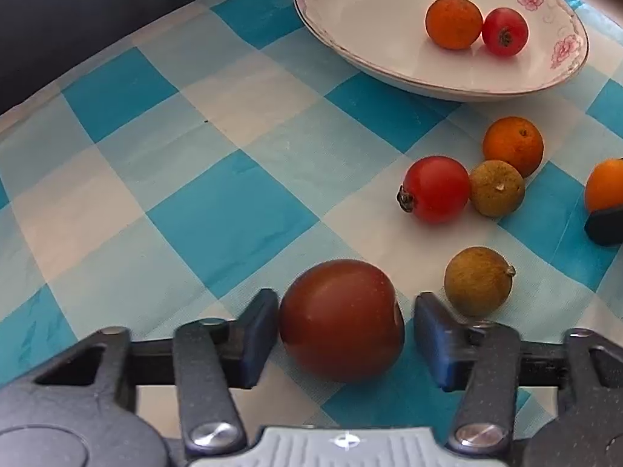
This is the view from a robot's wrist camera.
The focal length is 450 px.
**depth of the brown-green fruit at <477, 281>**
15.9 centimetres

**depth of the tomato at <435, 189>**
18.2 centimetres

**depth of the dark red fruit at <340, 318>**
12.7 centimetres

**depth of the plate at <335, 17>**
26.2 centimetres

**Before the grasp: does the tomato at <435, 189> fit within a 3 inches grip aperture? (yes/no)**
yes

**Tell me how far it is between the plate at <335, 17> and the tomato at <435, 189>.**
14.0 centimetres

